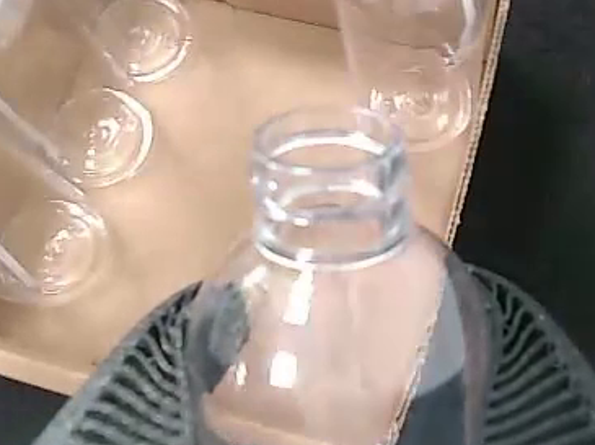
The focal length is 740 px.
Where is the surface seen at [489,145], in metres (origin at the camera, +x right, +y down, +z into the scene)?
(0.066, -0.026, 0.249)

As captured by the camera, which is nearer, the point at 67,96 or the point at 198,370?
the point at 198,370

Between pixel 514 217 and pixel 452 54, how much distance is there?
6.6 cm

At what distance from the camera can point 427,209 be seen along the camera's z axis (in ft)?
0.803

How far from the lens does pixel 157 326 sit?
11.8cm

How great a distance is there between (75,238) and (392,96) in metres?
0.118

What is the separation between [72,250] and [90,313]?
2.3cm

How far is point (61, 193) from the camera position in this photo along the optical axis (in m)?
0.265

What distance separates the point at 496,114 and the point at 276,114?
0.254 ft

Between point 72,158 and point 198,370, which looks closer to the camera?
point 198,370

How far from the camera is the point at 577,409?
0.094 m

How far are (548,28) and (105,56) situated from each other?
0.533 feet

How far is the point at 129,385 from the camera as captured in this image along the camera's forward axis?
0.106 metres

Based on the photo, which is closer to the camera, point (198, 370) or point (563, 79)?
point (198, 370)

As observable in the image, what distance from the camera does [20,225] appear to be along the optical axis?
26.2cm

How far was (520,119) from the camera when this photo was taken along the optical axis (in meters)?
0.250

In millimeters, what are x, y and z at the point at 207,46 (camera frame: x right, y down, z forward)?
(-33, -65, 277)

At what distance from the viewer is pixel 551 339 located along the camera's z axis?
0.106 meters

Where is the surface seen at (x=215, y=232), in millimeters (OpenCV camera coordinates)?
(-28, 3, 256)

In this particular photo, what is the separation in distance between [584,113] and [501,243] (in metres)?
0.055

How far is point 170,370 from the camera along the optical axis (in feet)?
0.364
